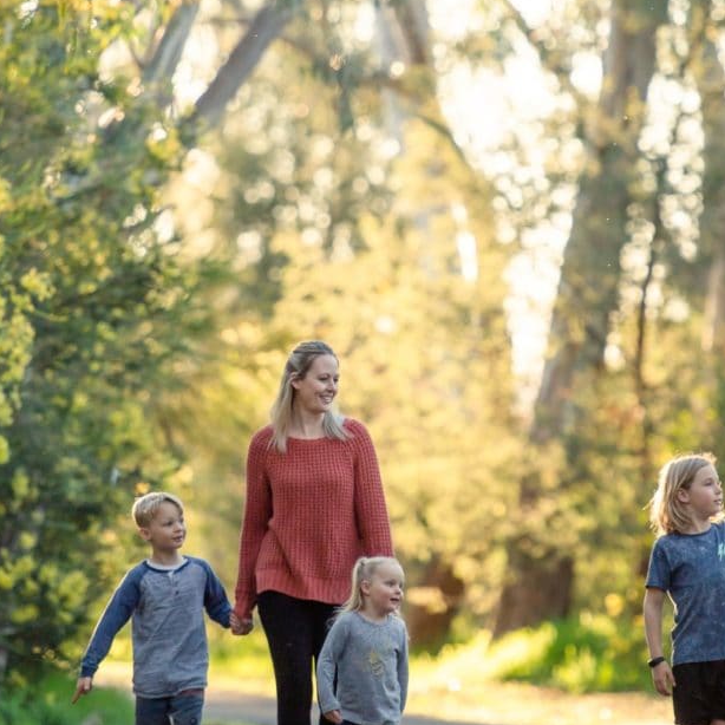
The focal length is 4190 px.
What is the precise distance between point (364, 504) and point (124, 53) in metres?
23.0

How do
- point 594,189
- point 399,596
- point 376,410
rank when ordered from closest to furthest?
point 399,596 < point 594,189 < point 376,410

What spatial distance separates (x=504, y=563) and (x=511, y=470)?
2771 millimetres

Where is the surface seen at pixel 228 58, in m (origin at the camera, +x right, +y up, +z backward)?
(-1.38, 3.14, -43.34)

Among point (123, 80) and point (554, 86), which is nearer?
point (123, 80)

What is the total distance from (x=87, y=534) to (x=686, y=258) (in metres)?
20.3

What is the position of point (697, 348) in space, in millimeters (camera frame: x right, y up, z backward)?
(4066, 165, -50847)

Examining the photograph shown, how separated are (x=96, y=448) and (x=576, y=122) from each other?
1869 centimetres

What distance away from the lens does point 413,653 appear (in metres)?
64.7

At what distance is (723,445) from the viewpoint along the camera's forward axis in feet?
157

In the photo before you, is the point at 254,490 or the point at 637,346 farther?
the point at 637,346

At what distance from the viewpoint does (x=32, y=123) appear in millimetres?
32229

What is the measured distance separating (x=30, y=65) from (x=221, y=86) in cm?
1217

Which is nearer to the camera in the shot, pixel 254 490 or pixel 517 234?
pixel 254 490

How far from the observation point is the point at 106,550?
3281cm

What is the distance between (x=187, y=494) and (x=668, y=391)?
13.9 metres

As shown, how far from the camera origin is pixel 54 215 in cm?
3145

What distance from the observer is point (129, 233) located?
33643 mm

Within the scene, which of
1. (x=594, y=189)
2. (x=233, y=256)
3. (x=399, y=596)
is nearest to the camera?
(x=399, y=596)

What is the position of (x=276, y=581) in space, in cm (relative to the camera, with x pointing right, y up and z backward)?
(-36, -91, -1737)

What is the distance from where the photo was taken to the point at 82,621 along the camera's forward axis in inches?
1220

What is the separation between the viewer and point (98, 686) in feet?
113

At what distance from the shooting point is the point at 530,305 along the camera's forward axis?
5263 cm
